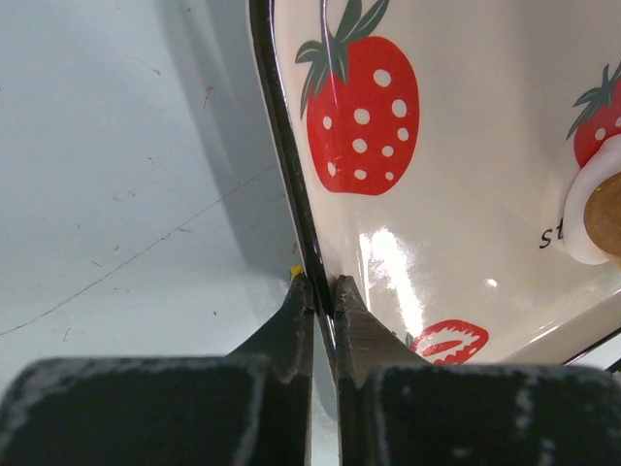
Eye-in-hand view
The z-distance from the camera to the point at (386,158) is 5.3 in.
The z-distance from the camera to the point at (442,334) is 7.6 in.
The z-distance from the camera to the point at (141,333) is 5.5 in.
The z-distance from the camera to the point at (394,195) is 5.7 in.
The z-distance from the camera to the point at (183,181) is 4.8 in.
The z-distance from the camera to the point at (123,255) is 4.9 in.
